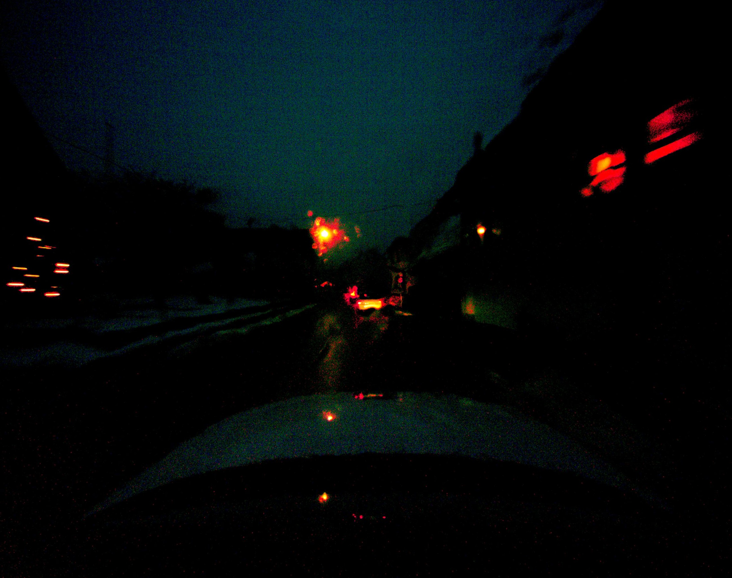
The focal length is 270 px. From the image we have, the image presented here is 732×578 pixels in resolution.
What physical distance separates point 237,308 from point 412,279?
14.4 metres

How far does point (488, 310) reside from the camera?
12305 millimetres

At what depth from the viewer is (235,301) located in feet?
69.5

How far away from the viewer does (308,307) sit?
2294cm

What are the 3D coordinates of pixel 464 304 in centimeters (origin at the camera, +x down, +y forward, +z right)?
(88, 1417, 481)

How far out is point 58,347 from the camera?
6.57 metres

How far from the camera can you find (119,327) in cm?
742

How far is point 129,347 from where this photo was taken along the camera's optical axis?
712 centimetres

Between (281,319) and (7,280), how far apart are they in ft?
35.6

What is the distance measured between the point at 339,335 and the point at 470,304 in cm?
775

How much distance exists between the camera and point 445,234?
68.6 feet

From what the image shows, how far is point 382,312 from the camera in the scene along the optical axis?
57.1 feet

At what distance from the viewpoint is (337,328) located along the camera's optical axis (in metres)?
10.8

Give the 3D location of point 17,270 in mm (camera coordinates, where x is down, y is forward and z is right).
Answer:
(-581, 9779, -12642)

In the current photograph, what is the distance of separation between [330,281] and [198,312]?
6188cm

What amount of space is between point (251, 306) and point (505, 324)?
42.8 feet

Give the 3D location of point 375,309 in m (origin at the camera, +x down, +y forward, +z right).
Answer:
(1.38, 17.27, 0.28)
